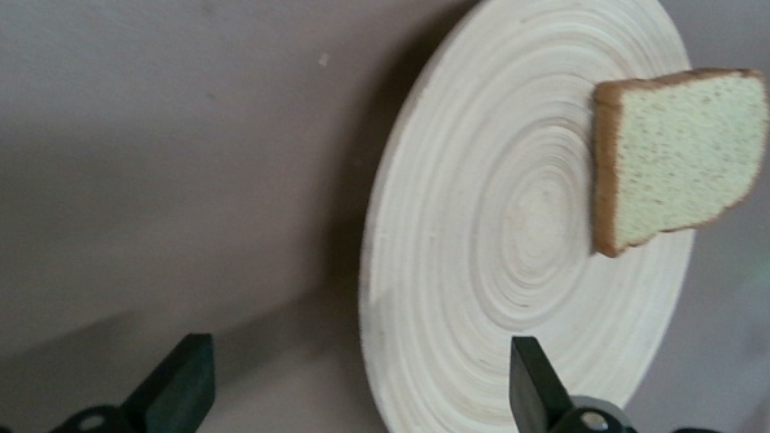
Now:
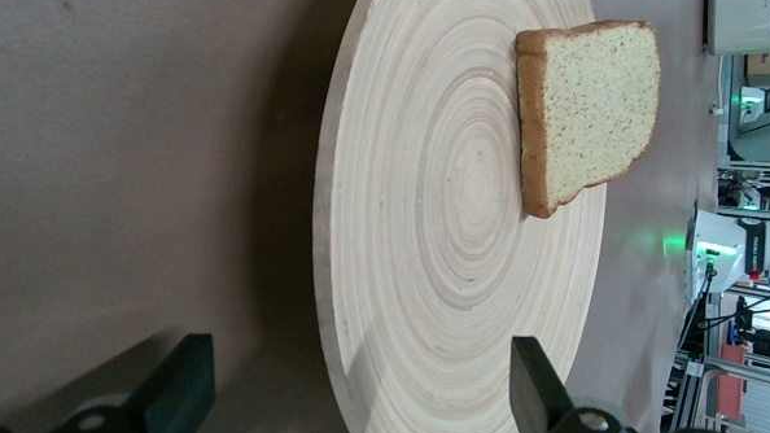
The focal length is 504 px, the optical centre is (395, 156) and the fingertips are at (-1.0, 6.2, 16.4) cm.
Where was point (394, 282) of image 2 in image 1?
[440, 302]
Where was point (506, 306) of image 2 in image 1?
[562, 333]
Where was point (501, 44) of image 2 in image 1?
[577, 95]
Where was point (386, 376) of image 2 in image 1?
[422, 378]
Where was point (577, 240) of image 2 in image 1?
[652, 280]
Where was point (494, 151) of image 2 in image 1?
[563, 191]
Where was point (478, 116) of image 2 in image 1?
[547, 160]
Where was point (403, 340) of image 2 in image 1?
[445, 350]
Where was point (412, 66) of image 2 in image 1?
[474, 122]
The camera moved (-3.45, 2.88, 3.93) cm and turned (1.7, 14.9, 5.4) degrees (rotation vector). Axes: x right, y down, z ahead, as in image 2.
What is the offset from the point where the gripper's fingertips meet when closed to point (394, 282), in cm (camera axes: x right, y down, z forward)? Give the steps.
Same point in image 1: (440, 302)
Lens distortion: small
Corrected for the turn = (440, 302) rotated by (-1.7, -14.9, -5.4) degrees = (323, 321)
Shift in x = 323 - 394 = -71 px
Pixels from centre = 323 - 395 = -72 px
Depth = (focal length * move right - pixels from centre * move ahead) / shift = (504 * (-3.45) - (-72) * 3.93) / (-71) = (-1738.8 - (-282.96)) / (-71) = -1455.84 / (-71) = 20.5 cm
Right of the camera = (x - centre x) * depth / focal length = (394 - 395) * 20.5 / 504 = 0.0 cm
Down from the camera = (y - centre y) * depth / focal length = (282 - 156) * 20.5 / 504 = 5.1 cm
Offset = (right, down, depth) - fingertips = (0.0, 5.1, 20.5) - (-1.0, 6.2, 16.4) = (1.0, -1.1, 4.1) cm
Would the fingertips close on that exact spot? no
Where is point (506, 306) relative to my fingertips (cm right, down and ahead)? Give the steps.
Same point in image 1: (562, 333)
Lens distortion: small
Corrected for the turn = (562, 333) rotated by (-1.7, -14.9, -5.4) degrees = (442, 330)
Shift in x = 442 - 506 = -64 px
Pixels from centre = 442 - 395 = 47 px
Depth = (focal length * move right - pixels from centre * move ahead) / shift = (504 * (-3.45) - 47 * 3.93) / (-64) = (-1738.8 - 184.71) / (-64) = -1923.51 / (-64) = 30.1 cm
Right of the camera = (x - centre x) * depth / focal length = (506 - 395) * 30.1 / 504 = 6.6 cm
Down from the camera = (y - centre y) * depth / focal length = (306 - 156) * 30.1 / 504 = 9.0 cm
Offset = (right, down, depth) - fingertips = (6.6, 9.0, 30.1) - (-1.0, 6.2, 16.4) = (7.6, 2.8, 13.7) cm
Would the fingertips close on that exact spot? no
